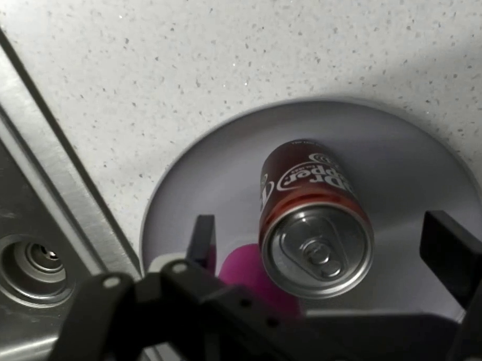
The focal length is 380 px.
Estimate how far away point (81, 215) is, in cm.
30.6
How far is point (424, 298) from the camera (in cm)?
32.0
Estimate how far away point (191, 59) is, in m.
0.254
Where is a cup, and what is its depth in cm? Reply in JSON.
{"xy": [243, 268], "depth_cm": 27.7}
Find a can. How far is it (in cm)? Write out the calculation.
Pixel: (309, 183)
Edge pixels: (260, 219), (369, 219)
Size in the image = 369 - 260 = 109 px
Actual size ≈ 5.3 cm
Depth = focal length * actual size / size in the image = 380 * 5.3 / 109 = 18.5 cm
